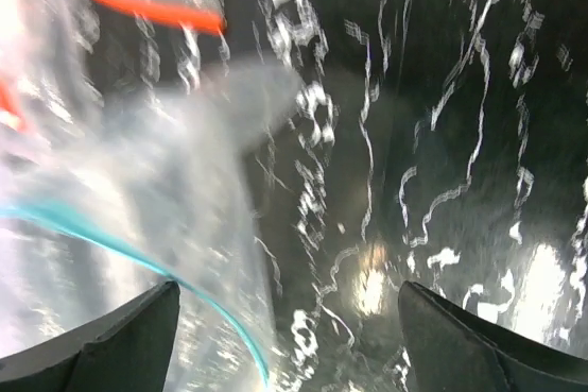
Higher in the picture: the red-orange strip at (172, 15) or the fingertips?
The red-orange strip at (172, 15).

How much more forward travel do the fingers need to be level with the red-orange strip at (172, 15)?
0.300m.

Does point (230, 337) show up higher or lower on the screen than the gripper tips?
Lower.

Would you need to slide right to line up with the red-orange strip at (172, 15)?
No.

